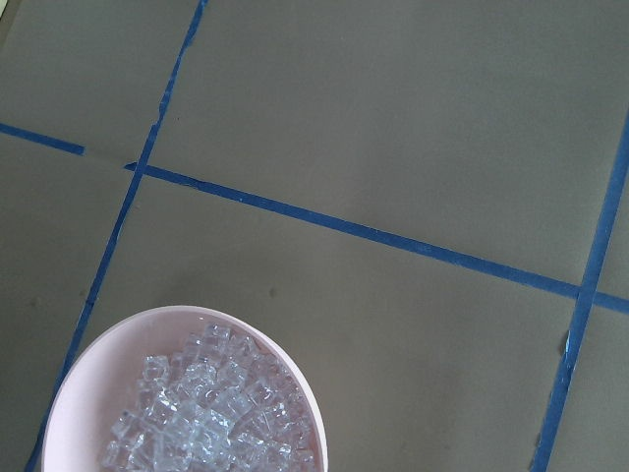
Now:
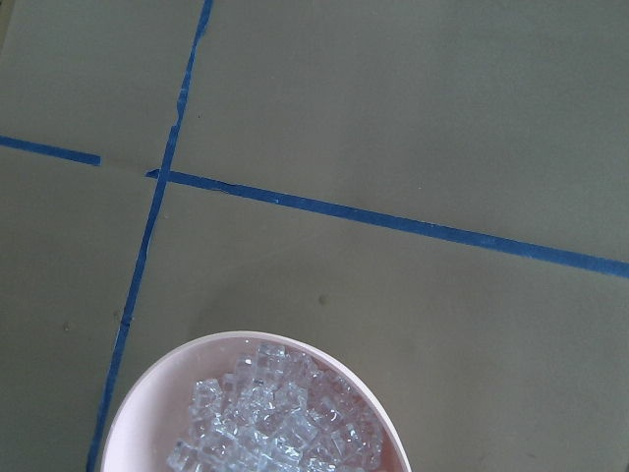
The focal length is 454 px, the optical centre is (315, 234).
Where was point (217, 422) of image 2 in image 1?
[162, 394]
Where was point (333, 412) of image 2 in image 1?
[268, 391]
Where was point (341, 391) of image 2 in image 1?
[277, 373]
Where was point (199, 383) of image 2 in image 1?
[149, 358]
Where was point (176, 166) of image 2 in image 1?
[152, 161]
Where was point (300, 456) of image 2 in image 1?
[231, 428]
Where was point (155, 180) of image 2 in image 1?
[132, 172]
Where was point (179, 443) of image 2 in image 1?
[125, 413]
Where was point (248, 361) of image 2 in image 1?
[197, 341]
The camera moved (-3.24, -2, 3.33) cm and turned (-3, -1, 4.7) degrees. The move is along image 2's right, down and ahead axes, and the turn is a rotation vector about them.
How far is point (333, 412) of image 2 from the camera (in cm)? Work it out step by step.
In image 1: (268, 391)
Lens distortion: small
With the camera's turn undone = (268, 391) rotated by (3, 1, -4.7) degrees = (289, 368)
Disparity in x = 289 - 333 = -44 px
Pixels from centre = 289 - 315 = -26 px
Depth = (focal length * move right - pixels from centre * move ahead) / disparity = (454 * (-3.24) - (-26) * 3.33) / (-44) = (-1470.96 - (-86.58)) / (-44) = -1384.38 / (-44) = 31.5 cm
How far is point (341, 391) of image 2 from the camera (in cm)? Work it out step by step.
In image 1: (277, 373)
Lens distortion: small
With the camera's turn undone = (277, 373) rotated by (3, 1, -4.7) degrees = (296, 350)
Disparity in x = 296 - 341 = -45 px
Pixels from centre = 296 - 315 = -19 px
Depth = (focal length * move right - pixels from centre * move ahead) / disparity = (454 * (-3.24) - (-19) * 3.33) / (-45) = (-1470.96 - (-63.27)) / (-45) = -1407.69 / (-45) = 31.3 cm
